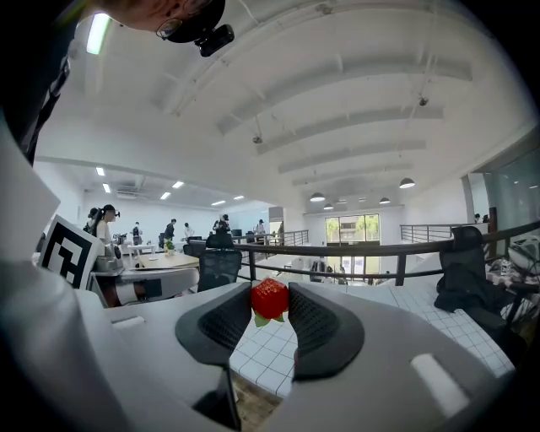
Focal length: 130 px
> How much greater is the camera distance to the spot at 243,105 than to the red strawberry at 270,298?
1.91 m
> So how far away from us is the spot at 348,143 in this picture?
3.25 m
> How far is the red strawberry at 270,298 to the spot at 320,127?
3.83 m
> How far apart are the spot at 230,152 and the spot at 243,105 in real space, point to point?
1.30 m
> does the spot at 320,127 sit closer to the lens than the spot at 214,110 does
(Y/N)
N
